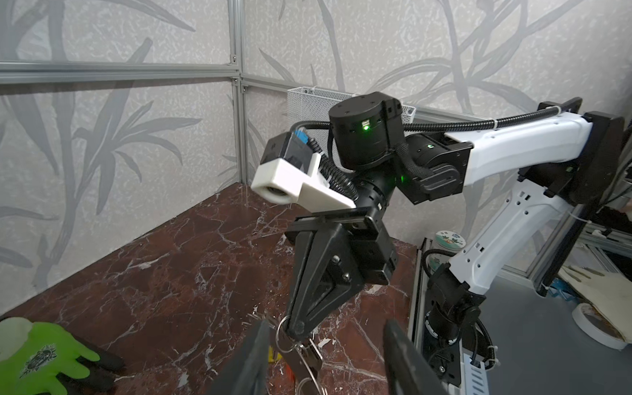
Between the surface at (x=63, y=146) and the surface at (x=479, y=391), the one lying at greater depth is the surface at (x=63, y=146).
Seen from the camera, the surface at (x=353, y=106) lies at a depth of 25.1 centimeters.
The Euclidean distance from the surface at (x=63, y=146) to the surface at (x=612, y=6) measures 111.6 centimeters.
When the surface at (x=213, y=375) and the surface at (x=177, y=38) are compared by camera distance, the farther is the surface at (x=177, y=38).
The Euclidean distance from the surface at (x=479, y=391) to the surface at (x=471, y=46) measures 67.8 centimeters.
Seen from the camera, the surface at (x=471, y=46) lies at a depth of 56.0 centimeters.
The surface at (x=612, y=6) sits 44.4 centimeters from the camera.
